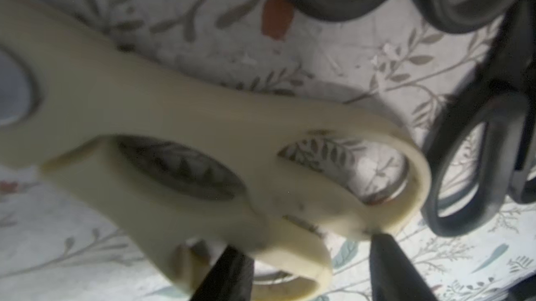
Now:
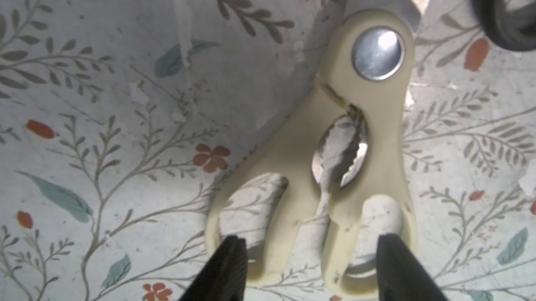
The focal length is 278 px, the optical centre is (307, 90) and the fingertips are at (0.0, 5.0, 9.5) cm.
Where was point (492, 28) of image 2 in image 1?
out of view
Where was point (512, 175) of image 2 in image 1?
[340, 177]
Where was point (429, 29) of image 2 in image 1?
out of view
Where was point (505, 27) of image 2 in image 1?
out of view
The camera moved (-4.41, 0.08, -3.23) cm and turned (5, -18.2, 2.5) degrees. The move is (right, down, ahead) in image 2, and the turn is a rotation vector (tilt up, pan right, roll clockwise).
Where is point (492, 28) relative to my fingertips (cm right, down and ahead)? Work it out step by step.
In image 1: out of view, so can't triangulate
Depth ≈ 8.3 cm
Right of the camera = (x - centre x) × depth / focal length = (492 - 307) × 8.3 / 278 = 5.5 cm
Down from the camera = (y - centre y) × depth / focal length = (28 - 90) × 8.3 / 278 = -1.9 cm
From the fingertips = (right, down, depth) - fingertips = (5.5, -1.9, 8.3) - (0.0, 5.0, 9.5) = (5.5, -6.9, -1.2) cm
Between the fingers? no
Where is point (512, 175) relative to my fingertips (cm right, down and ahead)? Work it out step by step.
In image 1: (340, 177)
Lens distortion: small
Without the rotation = (340, 177) rotated by (-5, 18.2, -2.5) degrees = (444, 211)
Disparity in x = 444 - 512 = -68 px
Pixels from centre = 444 - 307 = 137 px
Depth = (focal length × move right - pixels from centre × move ahead) / disparity = (278 × (-4.41) - 137 × (-3.23)) / (-68) = (-1225.98 - (-442.51)) / (-68) = -783.47 / (-68) = 11.5 cm
Right of the camera ≈ 8.5 cm
Down from the camera ≈ 3.3 cm
From the fingertips = (right, down, depth) - fingertips = (8.5, 3.3, 11.5) - (0.0, 5.0, 9.5) = (8.5, -1.7, 2.0) cm
Between the fingers? no
